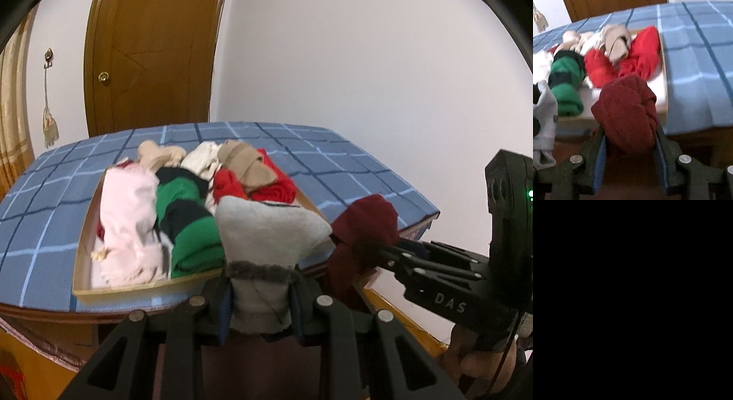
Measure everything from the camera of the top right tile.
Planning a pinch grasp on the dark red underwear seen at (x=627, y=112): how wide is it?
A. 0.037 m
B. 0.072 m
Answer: A
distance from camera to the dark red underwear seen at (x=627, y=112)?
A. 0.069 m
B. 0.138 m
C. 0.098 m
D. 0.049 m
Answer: C
